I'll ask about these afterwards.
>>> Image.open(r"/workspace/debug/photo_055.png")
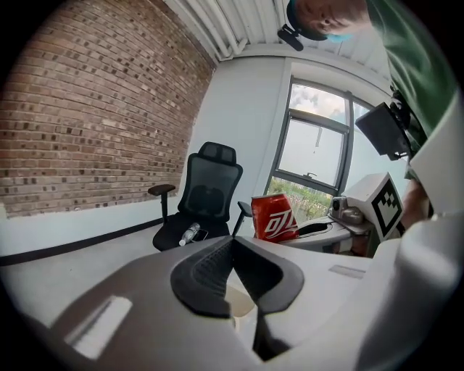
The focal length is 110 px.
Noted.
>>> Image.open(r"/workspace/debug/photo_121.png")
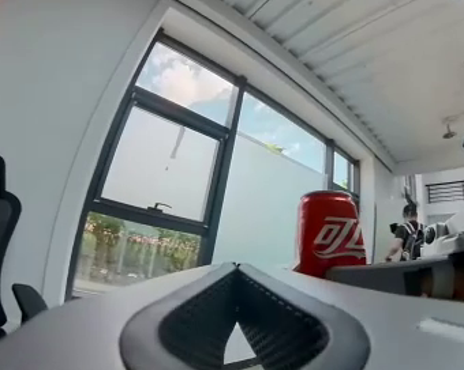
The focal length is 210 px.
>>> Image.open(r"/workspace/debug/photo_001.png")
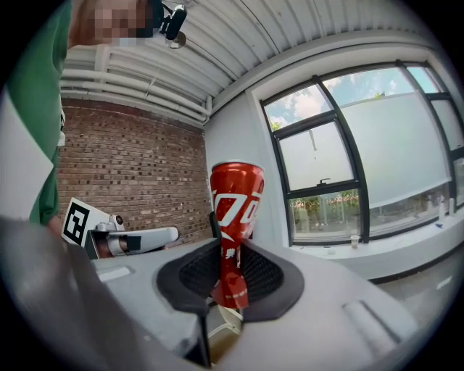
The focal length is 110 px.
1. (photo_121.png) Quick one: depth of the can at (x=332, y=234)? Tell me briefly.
Its depth is about 16.8 cm.
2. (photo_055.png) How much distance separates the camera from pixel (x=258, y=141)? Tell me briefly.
110.5 cm.
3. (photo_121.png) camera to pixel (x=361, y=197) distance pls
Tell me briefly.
It's about 306.6 cm away.
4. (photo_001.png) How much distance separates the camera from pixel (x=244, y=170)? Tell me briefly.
About 9.9 cm from the camera.
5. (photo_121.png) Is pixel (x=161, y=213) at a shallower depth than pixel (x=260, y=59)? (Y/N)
Y
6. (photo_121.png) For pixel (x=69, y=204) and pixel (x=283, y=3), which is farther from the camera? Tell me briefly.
Pixel (x=283, y=3) is more distant.
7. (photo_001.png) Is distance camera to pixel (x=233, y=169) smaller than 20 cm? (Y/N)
Y
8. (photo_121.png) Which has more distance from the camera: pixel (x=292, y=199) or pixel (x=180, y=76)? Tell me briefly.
Probably pixel (x=292, y=199).
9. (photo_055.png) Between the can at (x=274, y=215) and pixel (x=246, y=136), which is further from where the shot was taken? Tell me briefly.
It's pixel (x=246, y=136).
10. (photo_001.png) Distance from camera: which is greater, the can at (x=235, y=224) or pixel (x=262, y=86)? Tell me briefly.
I think pixel (x=262, y=86).
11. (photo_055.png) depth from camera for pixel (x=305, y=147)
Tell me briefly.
About 118.0 cm.
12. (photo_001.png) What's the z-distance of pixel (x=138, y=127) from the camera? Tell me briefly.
108.4 cm, roughly.
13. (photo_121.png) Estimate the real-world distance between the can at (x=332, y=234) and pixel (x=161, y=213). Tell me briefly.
I get 142.4 cm.
